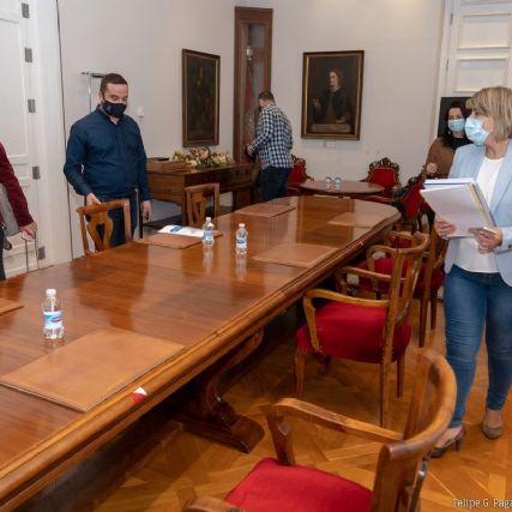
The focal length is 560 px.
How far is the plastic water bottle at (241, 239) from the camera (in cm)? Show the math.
Opposite edges: (241, 222), (241, 255)
True size ≈ 15.8 cm
Apparent size = 255 − 222 = 33 px
Distance = focal length × true size / apparent size = 560 × 15.8 / 33 = 268.1 cm
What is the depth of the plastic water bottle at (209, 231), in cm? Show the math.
Opposite edges: (210, 216), (208, 246)
True size ≈ 14.8 cm
Apparent size = √((210 − 208)² + (246 − 216)²) = 30 px
Distance = focal length × true size / apparent size = 560 × 14.8 / 30 = 276.3 cm
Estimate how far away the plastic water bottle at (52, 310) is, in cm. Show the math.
Opposite edges: (52, 288), (52, 339)
True size ≈ 15.1 cm
Apparent size = 339 − 288 = 51 px
Distance = focal length × true size / apparent size = 560 × 15.1 / 51 = 165.8 cm
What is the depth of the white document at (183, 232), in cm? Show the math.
Opposite edges: (161, 228), (203, 233)
True size ≈ 23.5 cm
Apparent size = √((203 − 161)² + (233 − 228)²) = 42 px
Distance = focal length × true size / apparent size = 560 × 23.5 / 42 = 313.3 cm
